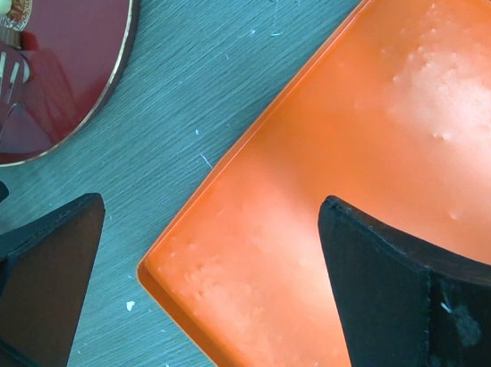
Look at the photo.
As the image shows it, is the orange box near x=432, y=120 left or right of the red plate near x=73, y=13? right
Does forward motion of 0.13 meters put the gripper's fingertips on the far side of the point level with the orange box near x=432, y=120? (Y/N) Y
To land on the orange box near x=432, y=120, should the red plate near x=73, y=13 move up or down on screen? down
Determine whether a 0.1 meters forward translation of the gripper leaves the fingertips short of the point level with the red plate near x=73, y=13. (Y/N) Y
